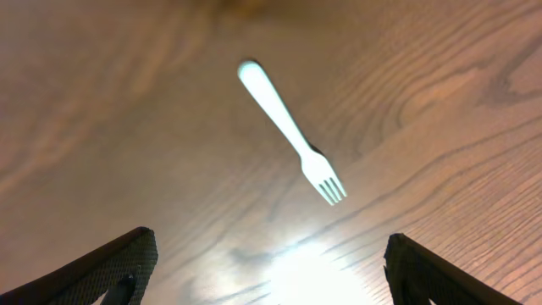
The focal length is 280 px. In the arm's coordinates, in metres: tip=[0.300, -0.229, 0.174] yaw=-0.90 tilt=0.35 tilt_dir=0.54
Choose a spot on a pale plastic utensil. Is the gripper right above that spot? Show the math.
Pale plastic utensil: at (318, 172)
Going straight down, the gripper lands at: (260, 171)
Offset right in the image ≈ 0.058 m
Offset up in the image ≈ 0.000 m
Image right, in the arm's axes = (cos(yaw), sin(yaw)) = (cos(-0.90), sin(-0.90)) = (0.622, -0.783)
Image up, in the arm's axes = (-sin(yaw), cos(yaw)) = (0.783, 0.622)
Move = offset right × image right + offset up × image up = 0.058 × (0.622, -0.783) + 0.000 × (0.783, 0.622) = (0.036, -0.045) m
Goal = tip + move = (0.300, -0.229) + (0.036, -0.045) = (0.336, -0.274) m
Length of the move = √(0.036² + (-0.045)²) = 0.058 m
Lined up (within 0.02 m)? 0.058 ≥ 0.02, so no
